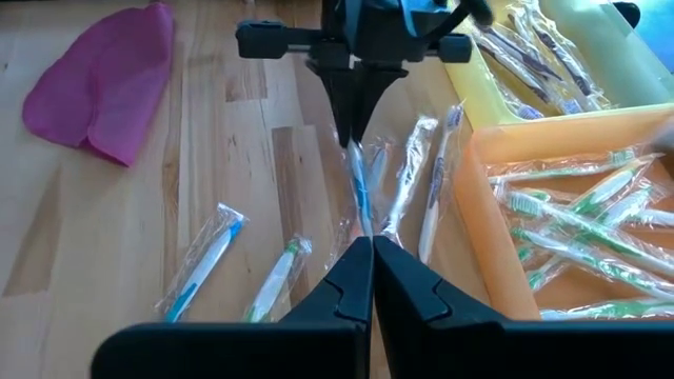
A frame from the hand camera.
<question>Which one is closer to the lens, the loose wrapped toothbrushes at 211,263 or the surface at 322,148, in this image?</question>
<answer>The loose wrapped toothbrushes at 211,263.</answer>
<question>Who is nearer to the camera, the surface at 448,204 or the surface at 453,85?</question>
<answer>The surface at 448,204.</answer>
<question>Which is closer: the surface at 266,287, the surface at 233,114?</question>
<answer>The surface at 266,287.</answer>
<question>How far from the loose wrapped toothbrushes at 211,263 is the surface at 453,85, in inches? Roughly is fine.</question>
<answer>Approximately 12 inches.</answer>
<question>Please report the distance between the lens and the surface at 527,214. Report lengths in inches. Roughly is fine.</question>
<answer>Approximately 11 inches.</answer>
